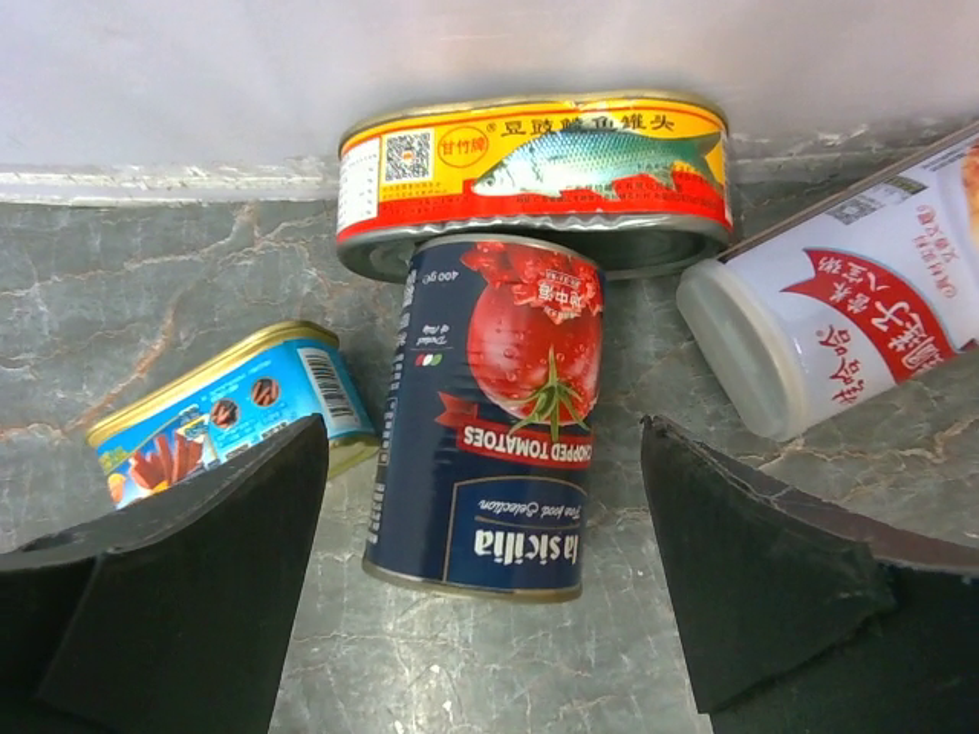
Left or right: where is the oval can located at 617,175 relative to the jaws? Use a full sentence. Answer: For alignment with the oval can located at 617,175, the direction of travel is right.
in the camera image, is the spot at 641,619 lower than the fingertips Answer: Yes.
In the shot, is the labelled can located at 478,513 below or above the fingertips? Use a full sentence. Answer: The labelled can located at 478,513 appears below the fingertips in the shot.
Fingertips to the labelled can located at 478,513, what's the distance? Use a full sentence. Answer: The gap from the gripper tips to the labelled can located at 478,513 is around 1.3in.
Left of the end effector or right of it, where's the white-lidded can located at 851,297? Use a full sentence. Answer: To bring the tool in line with the white-lidded can located at 851,297, nudge it right.
